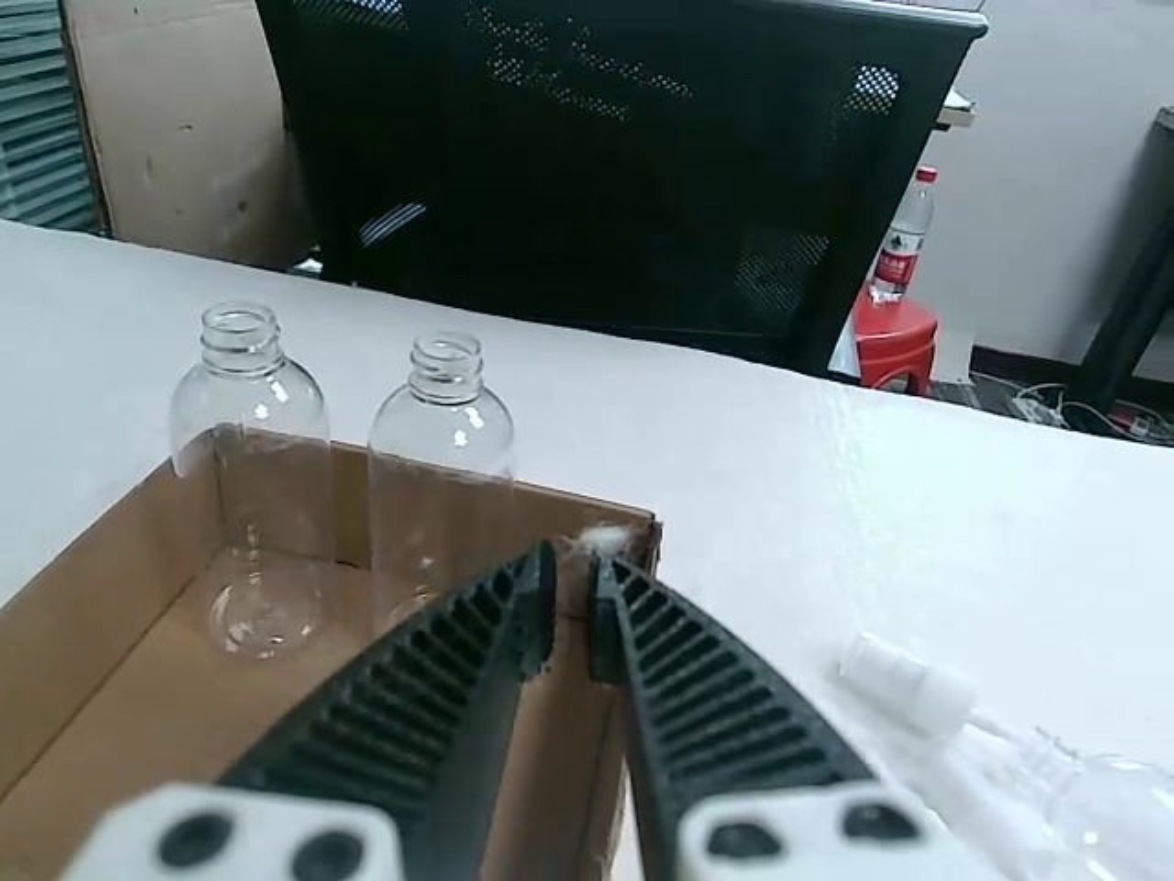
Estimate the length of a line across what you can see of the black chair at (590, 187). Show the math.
Real span: about 48.5 cm
Opposite edges: (305, 187), (905, 187)
Span in pixels = 905 - 305 = 600 px
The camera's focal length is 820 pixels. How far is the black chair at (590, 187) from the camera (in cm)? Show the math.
Distance from the camera = focal length * real span / span in pixels = 820 * 48.5 / 600 = 66.3 cm
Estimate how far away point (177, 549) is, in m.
0.275
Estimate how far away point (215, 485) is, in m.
0.246
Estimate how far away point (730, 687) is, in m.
0.099
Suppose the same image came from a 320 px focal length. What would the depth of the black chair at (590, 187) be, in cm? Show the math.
Distance from the camera = focal length * real span / span in pixels = 320 * 48.5 / 600 = 25.9 cm
